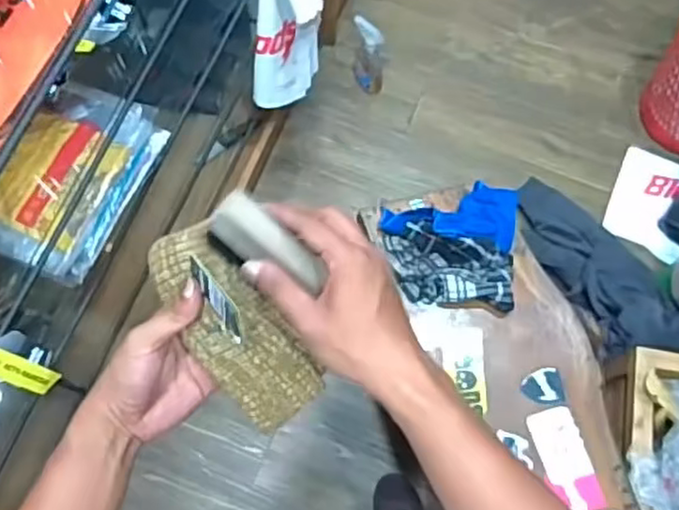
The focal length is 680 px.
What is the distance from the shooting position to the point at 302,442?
57.85 inches

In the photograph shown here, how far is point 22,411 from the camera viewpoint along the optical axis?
39.97 inches

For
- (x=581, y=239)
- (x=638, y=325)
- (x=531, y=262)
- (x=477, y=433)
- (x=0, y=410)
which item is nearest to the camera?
(x=477, y=433)

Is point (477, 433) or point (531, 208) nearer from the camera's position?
point (477, 433)

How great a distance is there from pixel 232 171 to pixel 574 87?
89.3 centimetres

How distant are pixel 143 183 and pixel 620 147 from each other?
4.029 feet

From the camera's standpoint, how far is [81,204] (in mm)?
964

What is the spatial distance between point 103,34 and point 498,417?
81.5cm

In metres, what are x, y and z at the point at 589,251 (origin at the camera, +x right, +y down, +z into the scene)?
(0.564, -0.007, 1.564)

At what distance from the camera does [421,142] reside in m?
1.743

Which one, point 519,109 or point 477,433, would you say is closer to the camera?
point 477,433

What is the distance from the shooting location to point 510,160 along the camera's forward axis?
1.738 metres

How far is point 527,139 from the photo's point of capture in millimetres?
1730

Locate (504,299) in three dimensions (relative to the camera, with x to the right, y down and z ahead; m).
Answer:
(0.254, 0.069, 1.066)

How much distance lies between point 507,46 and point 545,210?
474 mm

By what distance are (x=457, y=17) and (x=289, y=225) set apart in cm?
148.0

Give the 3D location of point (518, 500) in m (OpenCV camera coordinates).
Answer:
(0.108, 0.148, 0.415)

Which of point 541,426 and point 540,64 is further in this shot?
point 540,64

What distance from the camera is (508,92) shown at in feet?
5.810

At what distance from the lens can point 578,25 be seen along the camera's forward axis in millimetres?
1831

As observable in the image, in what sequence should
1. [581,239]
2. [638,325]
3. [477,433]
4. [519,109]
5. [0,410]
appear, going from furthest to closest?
[519,109]
[581,239]
[638,325]
[0,410]
[477,433]

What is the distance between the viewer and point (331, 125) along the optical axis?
169.0 centimetres

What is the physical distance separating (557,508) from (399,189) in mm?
1192
